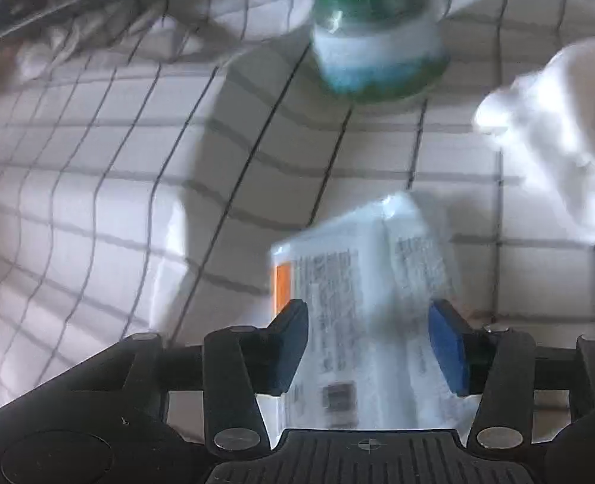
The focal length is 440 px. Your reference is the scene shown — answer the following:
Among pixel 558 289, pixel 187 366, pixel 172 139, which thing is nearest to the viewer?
pixel 187 366

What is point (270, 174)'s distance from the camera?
0.255m

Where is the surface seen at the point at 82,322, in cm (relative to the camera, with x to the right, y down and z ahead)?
(-12.6, 4.8, 23.6)

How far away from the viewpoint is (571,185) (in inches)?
6.77

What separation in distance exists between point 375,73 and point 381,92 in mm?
13

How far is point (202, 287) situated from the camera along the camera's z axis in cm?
21.9

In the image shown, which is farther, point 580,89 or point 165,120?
point 165,120

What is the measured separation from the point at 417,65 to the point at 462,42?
0.264ft

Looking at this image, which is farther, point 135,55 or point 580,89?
point 135,55

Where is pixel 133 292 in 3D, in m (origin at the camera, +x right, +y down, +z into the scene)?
(-0.091, 0.029, 0.233)

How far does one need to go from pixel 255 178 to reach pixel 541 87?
0.161 meters

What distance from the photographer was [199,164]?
0.769 feet

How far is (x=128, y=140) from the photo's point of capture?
0.854 feet

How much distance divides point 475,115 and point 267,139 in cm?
12.6

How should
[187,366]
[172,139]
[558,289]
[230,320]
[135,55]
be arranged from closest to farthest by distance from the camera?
[187,366], [558,289], [230,320], [172,139], [135,55]

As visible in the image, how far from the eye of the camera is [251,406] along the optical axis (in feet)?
0.242

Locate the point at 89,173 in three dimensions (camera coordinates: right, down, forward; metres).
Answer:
(-0.135, -0.040, 0.262)

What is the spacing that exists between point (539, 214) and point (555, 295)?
1.79 inches

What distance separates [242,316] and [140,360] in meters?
0.123

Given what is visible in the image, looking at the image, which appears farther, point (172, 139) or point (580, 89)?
point (172, 139)

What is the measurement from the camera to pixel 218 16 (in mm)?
375

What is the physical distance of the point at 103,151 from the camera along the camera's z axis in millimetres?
266

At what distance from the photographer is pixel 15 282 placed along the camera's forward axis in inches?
10.85
